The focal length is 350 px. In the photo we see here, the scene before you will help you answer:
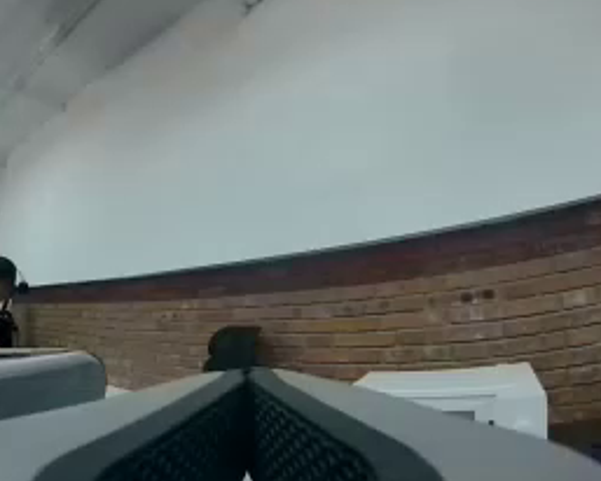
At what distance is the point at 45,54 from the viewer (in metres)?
2.090

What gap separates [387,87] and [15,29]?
2.720m

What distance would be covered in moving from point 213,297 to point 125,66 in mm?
1911

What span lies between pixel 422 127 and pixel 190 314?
140.9cm

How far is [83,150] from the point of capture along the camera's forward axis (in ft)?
7.874

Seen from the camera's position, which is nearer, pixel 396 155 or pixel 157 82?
pixel 396 155

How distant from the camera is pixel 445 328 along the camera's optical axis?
1198 mm

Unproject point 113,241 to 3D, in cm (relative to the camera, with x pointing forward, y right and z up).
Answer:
(199.2, -115.1, -2.6)

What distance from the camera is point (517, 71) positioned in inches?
40.12

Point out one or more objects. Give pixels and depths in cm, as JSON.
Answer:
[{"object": "microwave", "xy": [454, 393], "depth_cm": 73.0}]

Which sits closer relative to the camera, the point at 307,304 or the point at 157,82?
the point at 307,304

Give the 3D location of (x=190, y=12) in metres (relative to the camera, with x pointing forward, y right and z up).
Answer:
(1.938, -0.694, 1.492)

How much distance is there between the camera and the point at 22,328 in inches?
115.82

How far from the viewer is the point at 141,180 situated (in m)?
1.920

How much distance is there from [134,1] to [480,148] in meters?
2.199

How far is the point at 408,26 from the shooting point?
4.002ft

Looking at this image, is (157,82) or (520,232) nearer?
(520,232)

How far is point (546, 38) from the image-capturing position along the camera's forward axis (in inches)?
38.25
